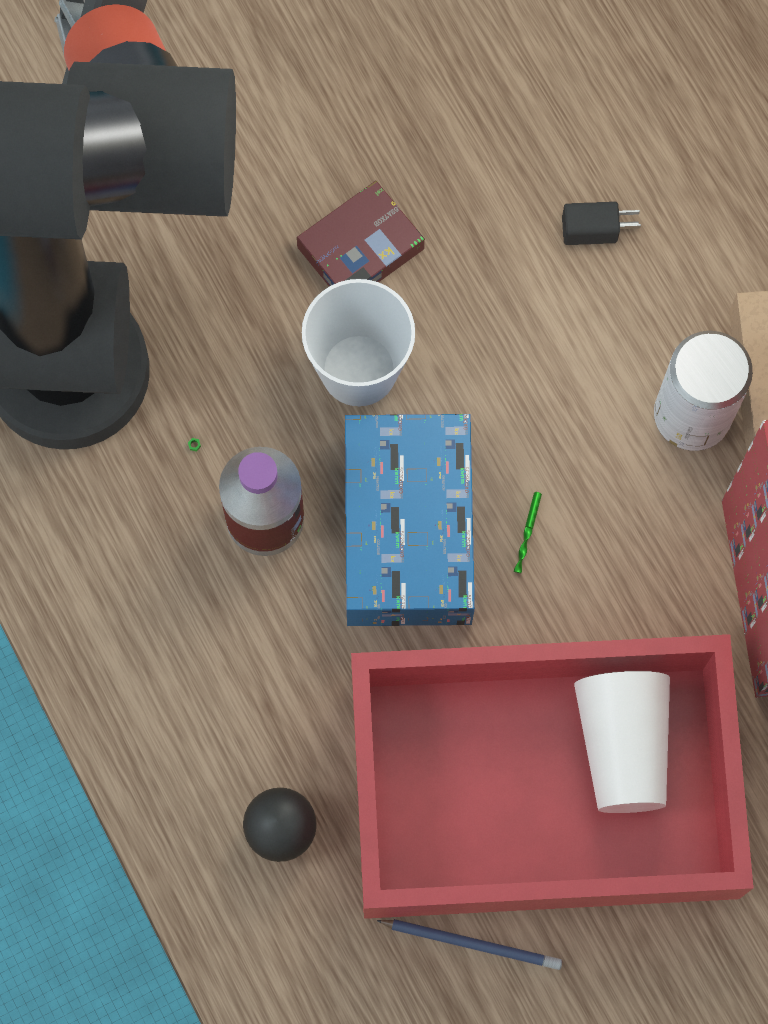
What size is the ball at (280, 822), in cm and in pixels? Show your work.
Real size ≈ 5.7 cm
Endpoints: (253, 850), (305, 799)
Apparent size = √((305 - 253)² + (850 - 799)²) = 73 px
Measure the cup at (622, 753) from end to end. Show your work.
Real size ≈ 11.1 cm
Endpoints: (622, 672), (622, 812)
Apparent size = 812 - 672 = 140 px
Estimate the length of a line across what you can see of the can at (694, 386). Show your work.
Real size ≈ 6.5 cm
Endpoints: (666, 373), (739, 407)
Apparent size = √((739 - 666)² + (407 - 373)²) = 81 px
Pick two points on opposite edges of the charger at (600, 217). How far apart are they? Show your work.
Real size ≈ 3.5 cm
Endpoints: (600, 202), (602, 243)
Apparent size = √((602 - 600)² + (243 - 202)²) = 41 px
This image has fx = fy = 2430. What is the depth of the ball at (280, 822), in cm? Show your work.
Distance from the camera = focal length · real size / apparent size = 2430 · 5.7 / 73 = 189.7 cm
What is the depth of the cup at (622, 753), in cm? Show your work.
Distance from the camera = focal length · real size / apparent size = 2430 · 11.1 / 140 = 192.7 cm
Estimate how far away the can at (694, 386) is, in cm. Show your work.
Distance from the camera = focal length · real size / apparent size = 2430 · 6.5 / 81 = 195.0 cm
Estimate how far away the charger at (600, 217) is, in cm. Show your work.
Distance from the camera = focal length · real size / apparent size = 2430 · 3.5 / 41 = 207.4 cm
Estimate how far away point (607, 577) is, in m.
2.008
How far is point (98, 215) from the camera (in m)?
2.090
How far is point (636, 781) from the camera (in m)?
1.892
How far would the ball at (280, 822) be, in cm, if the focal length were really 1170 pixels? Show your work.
Distance from the camera = focal length · real size / apparent size = 1170 · 5.7 / 73 = 91.4 cm
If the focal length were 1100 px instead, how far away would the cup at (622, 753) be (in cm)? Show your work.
Distance from the camera = focal length · real size / apparent size = 1100 · 11.1 / 140 = 87.2 cm
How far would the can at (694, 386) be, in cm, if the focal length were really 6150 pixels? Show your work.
Distance from the camera = focal length · real size / apparent size = 6150 · 6.5 / 81 = 493.5 cm
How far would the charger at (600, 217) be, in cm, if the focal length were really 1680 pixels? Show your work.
Distance from the camera = focal length · real size / apparent size = 1680 · 3.5 / 41 = 143.4 cm
